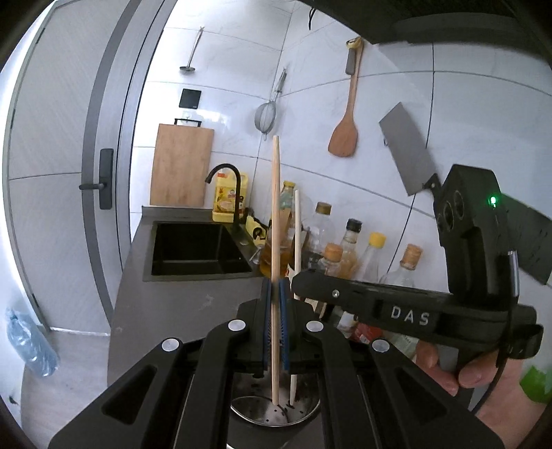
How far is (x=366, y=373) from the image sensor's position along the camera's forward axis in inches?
2.37

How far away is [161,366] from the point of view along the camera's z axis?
0.178ft

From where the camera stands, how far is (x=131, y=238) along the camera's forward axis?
866 millimetres

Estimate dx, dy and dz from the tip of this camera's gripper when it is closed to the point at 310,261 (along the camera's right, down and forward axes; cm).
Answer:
(7.5, 3.4, 34.4)

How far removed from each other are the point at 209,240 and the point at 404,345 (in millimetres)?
872

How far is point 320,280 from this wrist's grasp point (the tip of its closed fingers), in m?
0.038

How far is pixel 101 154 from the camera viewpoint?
65.4 centimetres

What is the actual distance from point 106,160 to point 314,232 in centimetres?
91.5

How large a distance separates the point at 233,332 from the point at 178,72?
3.333 ft

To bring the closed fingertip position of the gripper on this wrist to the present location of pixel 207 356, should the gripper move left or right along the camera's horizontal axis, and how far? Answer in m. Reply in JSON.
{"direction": "left", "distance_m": 0.024}

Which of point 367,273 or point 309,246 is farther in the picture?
point 309,246

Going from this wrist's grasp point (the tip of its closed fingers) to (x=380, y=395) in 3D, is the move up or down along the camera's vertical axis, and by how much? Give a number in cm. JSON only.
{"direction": "down", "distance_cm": 1.8}

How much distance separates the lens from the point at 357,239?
1.533 feet

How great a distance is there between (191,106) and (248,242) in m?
0.638

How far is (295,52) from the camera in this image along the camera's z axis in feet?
2.242

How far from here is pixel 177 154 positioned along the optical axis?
2.640ft

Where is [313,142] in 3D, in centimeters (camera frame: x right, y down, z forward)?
(11.2, -27.4, 61.4)

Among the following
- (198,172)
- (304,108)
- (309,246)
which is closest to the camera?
(309,246)

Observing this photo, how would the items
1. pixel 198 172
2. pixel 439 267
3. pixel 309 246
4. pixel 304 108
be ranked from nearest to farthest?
1. pixel 439 267
2. pixel 309 246
3. pixel 304 108
4. pixel 198 172

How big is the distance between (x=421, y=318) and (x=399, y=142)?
39.7 centimetres

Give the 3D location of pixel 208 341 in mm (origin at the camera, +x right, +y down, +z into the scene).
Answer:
(-26, 42, 71)

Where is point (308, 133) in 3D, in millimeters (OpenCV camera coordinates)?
(100, -314, 633)

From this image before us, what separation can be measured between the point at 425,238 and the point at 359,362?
1.157ft

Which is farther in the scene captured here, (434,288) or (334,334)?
(434,288)

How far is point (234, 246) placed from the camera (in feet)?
2.655

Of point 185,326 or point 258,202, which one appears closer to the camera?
point 185,326

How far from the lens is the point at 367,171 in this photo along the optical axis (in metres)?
0.440
